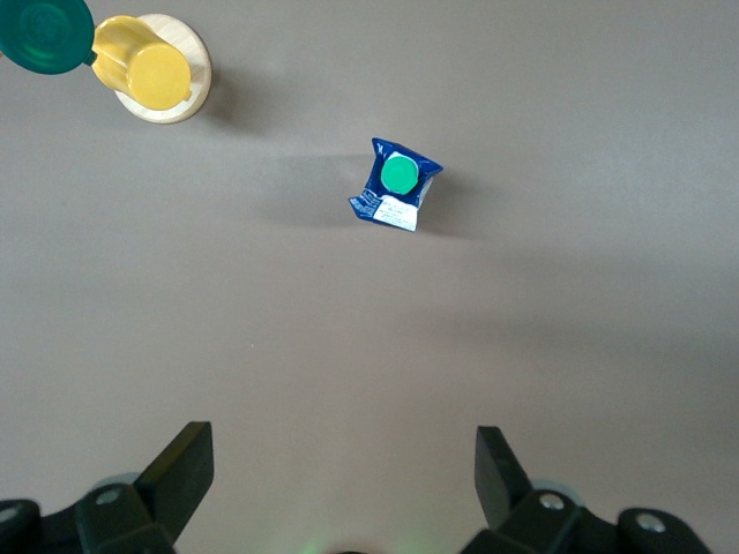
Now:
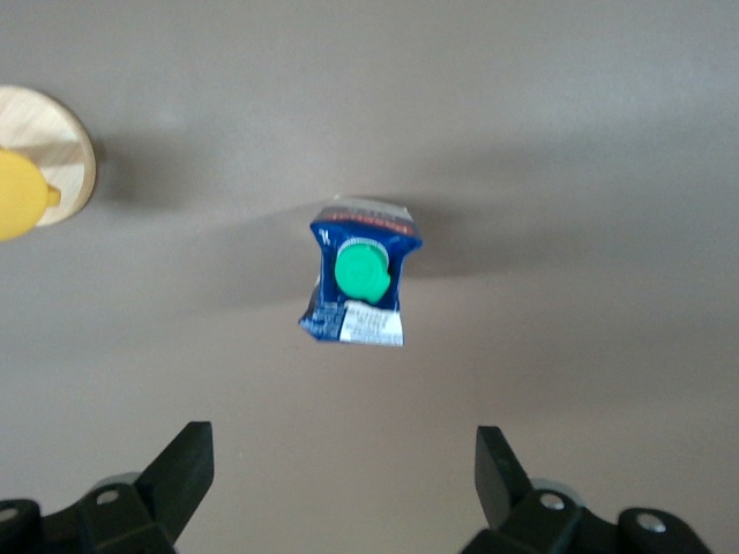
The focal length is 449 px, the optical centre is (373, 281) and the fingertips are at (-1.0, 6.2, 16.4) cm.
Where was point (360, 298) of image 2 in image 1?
[394, 192]
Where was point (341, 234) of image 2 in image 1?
[391, 149]
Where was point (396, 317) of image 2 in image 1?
[414, 212]
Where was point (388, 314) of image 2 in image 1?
[409, 207]
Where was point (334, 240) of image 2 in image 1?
[385, 152]
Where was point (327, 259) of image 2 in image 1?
[377, 163]
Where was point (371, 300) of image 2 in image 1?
[401, 193]
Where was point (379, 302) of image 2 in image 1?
[406, 195]
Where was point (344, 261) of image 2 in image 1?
[390, 165]
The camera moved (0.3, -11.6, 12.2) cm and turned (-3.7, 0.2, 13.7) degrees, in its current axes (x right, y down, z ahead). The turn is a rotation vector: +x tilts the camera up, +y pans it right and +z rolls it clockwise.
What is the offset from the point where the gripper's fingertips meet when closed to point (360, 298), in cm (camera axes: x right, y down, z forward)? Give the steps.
In image 1: (394, 192)
Lens distortion: small
Without the rotation = (394, 192) rotated by (3.7, -0.2, -13.7) degrees = (367, 159)
Disparity in y = 159 − 298 = -139 px
Pixels from centre = 159 − 281 = -122 px
Depth = (focal length × move down − pixels from centre × move ahead) ÷ disparity = (449 × (-11.6) − (-122) × 12.2) ÷ (-139) = (-5208.4 − (-1488.4)) ÷ (-139) = -3720 ÷ (-139) = 26.8 cm
Right of the camera = (x − centre x) × depth ÷ focal length = (360 − 373) × 26.8 ÷ 449 = -0.8 cm
Down from the camera = (y − centre y) × depth ÷ focal length = (298 − 281) × 26.8 ÷ 449 = 1.0 cm
Offset = (right, down, depth) − fingertips = (-0.8, 1.0, 26.8) − (-1.0, 6.2, 16.4) = (0.2, -5.2, 10.4) cm
Would closing now pinch that exact spot? no
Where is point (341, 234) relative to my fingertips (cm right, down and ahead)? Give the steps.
In image 1: (391, 149)
Lens distortion: small
Without the rotation = (391, 149) rotated by (3.7, -0.2, -13.7) degrees = (354, 117)
Disparity in y = 117 − 234 = -117 px
Pixels from centre = 117 − 281 = -164 px
Depth = (focal length × move down − pixels from centre × move ahead) ÷ disparity = (449 × (-11.6) − (-164) × 12.2) ÷ (-117) = (-5208.4 − (-2000.8)) ÷ (-117) = -3207.6 ÷ (-117) = 27.4 cm
Right of the camera = (x − centre x) × depth ÷ focal length = (341 − 373) × 27.4 ÷ 449 = -2.0 cm
Down from the camera = (y − centre y) × depth ÷ focal length = (234 − 281) × 27.4 ÷ 449 = -2.9 cm
Offset = (right, down, depth) − fingertips = (-2.0, -2.9, 27.4) − (-1.0, 6.2, 16.4) = (-1.0, -9.1, 11.0) cm
Would closing now pinch that exact spot? no
